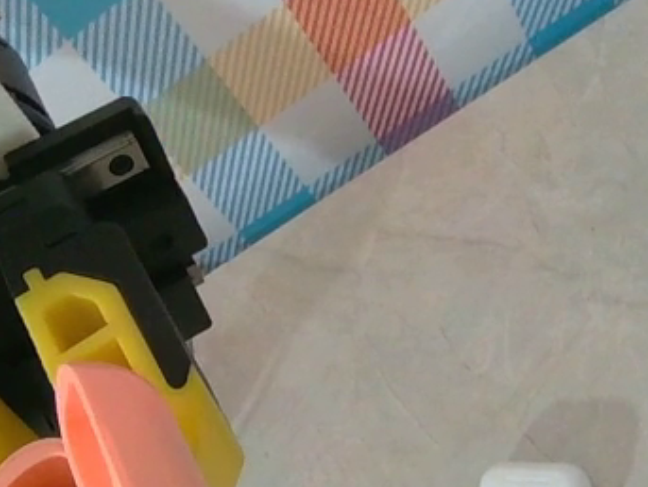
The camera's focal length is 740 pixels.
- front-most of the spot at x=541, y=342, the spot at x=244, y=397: spot at x=541, y=342
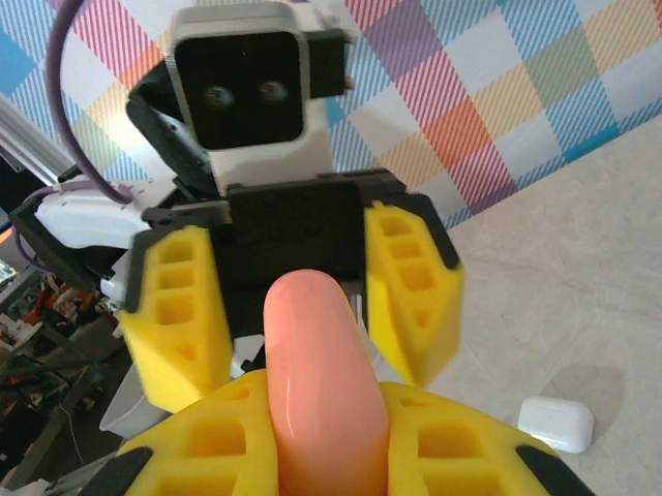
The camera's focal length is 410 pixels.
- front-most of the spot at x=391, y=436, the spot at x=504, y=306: spot at x=391, y=436
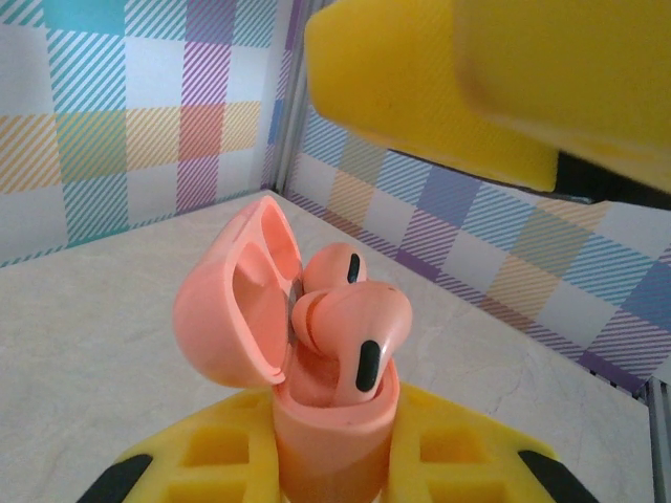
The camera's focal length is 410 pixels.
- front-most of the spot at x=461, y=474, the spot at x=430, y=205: spot at x=461, y=474
